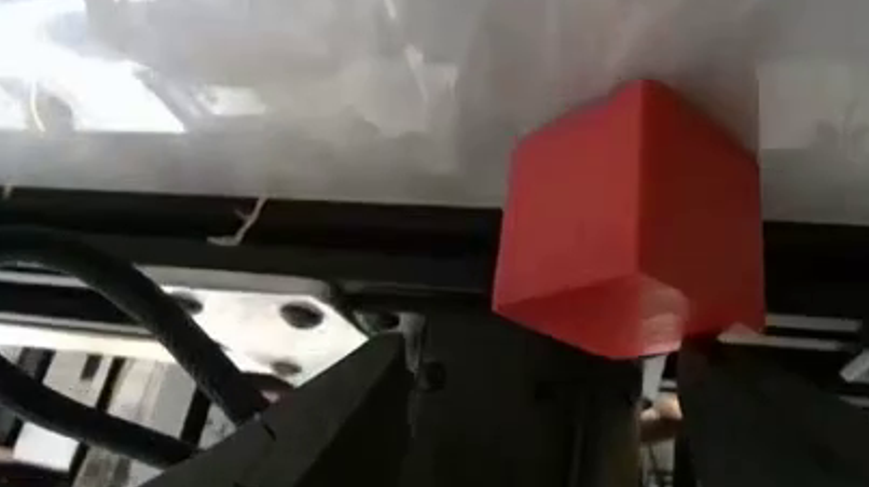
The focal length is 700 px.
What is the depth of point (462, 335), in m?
0.140
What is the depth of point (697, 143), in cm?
10.4
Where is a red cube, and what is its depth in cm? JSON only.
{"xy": [635, 225], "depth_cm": 8.9}
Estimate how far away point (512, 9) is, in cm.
9.4
